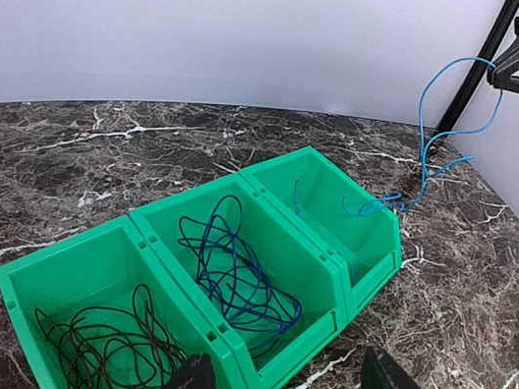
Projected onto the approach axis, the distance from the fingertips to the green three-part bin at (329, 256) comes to 0.178 metres.
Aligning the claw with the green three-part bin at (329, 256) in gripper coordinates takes 0.039 metres right and 0.083 metres down.
